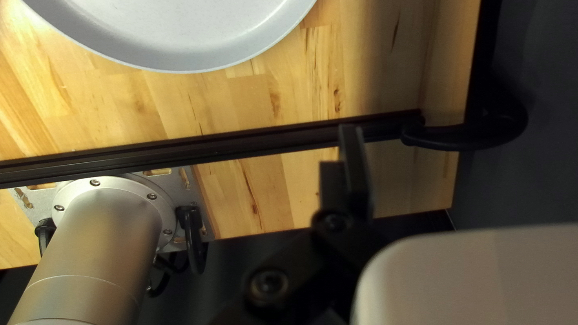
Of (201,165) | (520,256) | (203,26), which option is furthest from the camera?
(201,165)

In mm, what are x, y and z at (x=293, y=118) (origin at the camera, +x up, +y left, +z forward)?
(43, -5, 406)

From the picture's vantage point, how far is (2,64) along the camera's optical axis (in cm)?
35.8

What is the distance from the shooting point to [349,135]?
132 mm

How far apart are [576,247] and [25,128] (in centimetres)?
44.3

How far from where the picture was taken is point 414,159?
44.5cm

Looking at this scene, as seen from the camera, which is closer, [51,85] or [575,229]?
[575,229]

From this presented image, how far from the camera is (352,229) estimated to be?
10.0 centimetres

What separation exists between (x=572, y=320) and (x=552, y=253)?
0.046 feet

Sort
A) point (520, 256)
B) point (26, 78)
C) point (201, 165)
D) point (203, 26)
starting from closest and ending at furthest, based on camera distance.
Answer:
point (520, 256)
point (203, 26)
point (26, 78)
point (201, 165)

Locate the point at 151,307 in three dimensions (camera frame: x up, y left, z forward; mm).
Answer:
(-218, 207, 645)

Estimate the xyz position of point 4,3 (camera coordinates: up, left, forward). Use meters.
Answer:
(0.123, 0.218, 0.326)

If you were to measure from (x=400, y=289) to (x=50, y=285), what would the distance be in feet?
1.168

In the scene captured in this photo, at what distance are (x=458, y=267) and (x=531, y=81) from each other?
0.421m

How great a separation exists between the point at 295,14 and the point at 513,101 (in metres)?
0.240

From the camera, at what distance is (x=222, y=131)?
411 mm

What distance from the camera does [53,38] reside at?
0.345 metres

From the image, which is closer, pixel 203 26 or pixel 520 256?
pixel 520 256

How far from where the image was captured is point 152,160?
413 millimetres

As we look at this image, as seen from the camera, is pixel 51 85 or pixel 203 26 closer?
pixel 203 26

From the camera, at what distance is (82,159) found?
1.369 feet

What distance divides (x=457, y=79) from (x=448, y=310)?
1.189 feet

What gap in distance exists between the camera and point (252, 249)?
719mm
